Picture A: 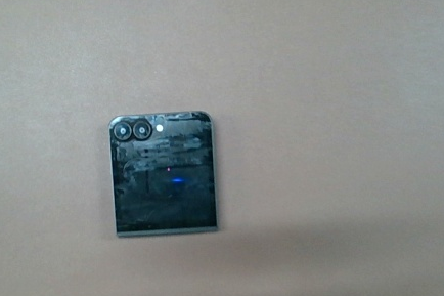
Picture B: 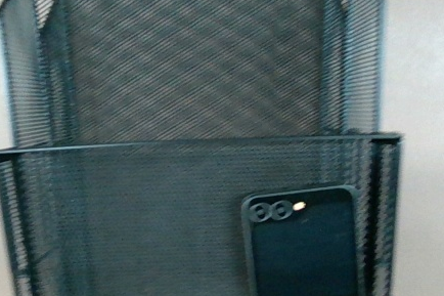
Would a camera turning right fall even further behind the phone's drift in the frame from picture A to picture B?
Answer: no
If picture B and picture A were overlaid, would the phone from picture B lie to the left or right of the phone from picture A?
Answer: right
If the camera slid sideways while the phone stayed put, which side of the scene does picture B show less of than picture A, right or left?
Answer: right
